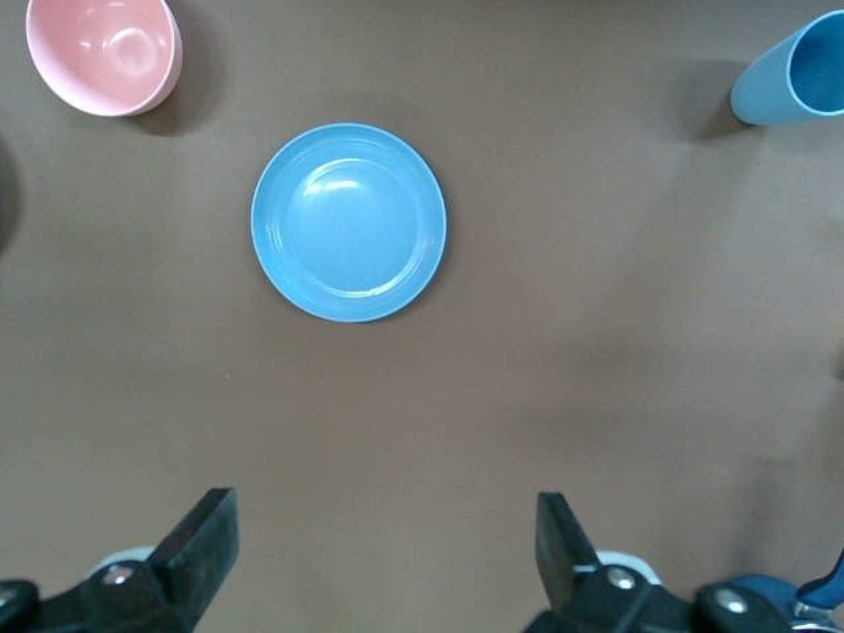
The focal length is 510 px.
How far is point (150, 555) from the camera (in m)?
0.115
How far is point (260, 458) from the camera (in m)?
0.592
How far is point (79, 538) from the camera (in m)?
0.617
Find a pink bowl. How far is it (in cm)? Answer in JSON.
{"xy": [103, 53], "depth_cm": 50.5}
